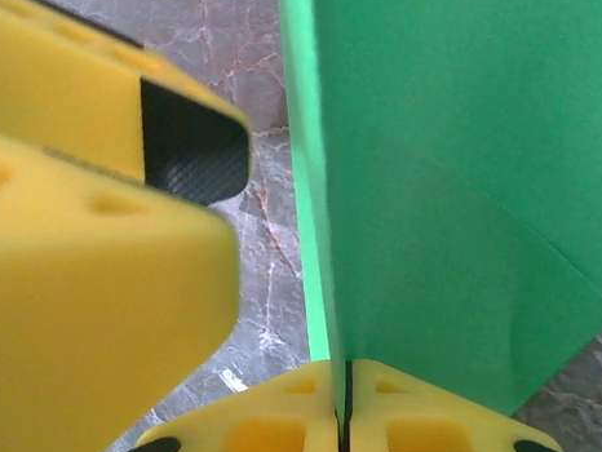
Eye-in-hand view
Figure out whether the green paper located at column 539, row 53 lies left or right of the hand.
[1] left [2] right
[2]
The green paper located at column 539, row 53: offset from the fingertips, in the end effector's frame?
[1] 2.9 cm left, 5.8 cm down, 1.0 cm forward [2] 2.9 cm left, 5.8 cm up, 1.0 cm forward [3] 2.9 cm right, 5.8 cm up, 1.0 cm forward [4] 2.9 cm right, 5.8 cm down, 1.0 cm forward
[3]
